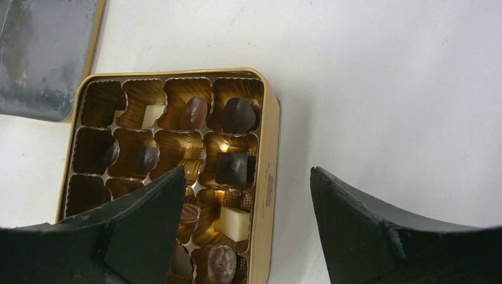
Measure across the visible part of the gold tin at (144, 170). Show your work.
True size ≈ 18.5 cm
Opposite edges: (66, 166), (276, 179)
Size in pixels = √((276 − 66)² + (179 − 166)²) = 210 px
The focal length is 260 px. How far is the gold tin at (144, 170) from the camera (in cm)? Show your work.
Depth = focal length × true size ÷ size in pixels = 260 × 18.5 ÷ 210 = 22.9 cm
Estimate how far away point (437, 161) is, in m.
0.194
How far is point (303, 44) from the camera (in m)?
0.237
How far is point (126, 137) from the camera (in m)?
0.221
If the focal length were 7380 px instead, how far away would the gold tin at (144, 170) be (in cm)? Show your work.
Depth = focal length × true size ÷ size in pixels = 7380 × 18.5 ÷ 210 = 650.1 cm
